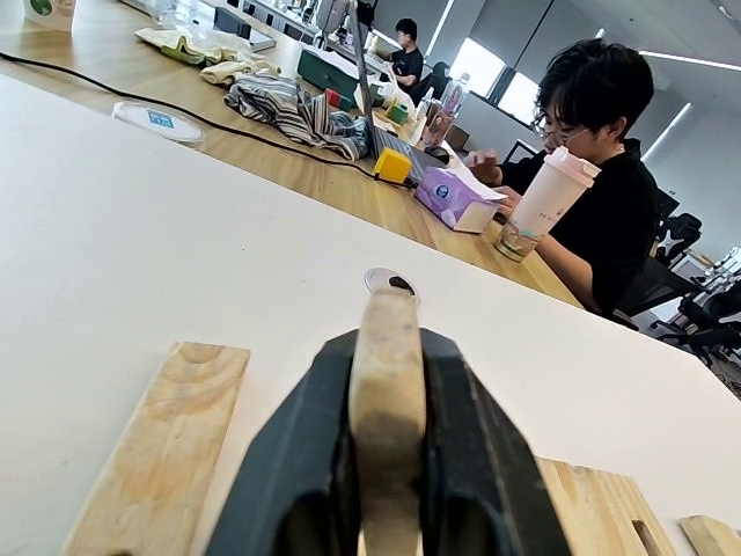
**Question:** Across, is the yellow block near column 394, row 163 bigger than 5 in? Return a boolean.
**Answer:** false

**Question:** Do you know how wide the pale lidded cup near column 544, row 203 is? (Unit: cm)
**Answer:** 7.3

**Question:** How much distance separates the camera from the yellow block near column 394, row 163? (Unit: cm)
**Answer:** 64.9

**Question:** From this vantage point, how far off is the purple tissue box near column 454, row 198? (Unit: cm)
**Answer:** 61.8

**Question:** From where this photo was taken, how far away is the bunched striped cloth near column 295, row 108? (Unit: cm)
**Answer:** 60.7

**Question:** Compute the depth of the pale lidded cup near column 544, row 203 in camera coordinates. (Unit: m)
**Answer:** 0.584

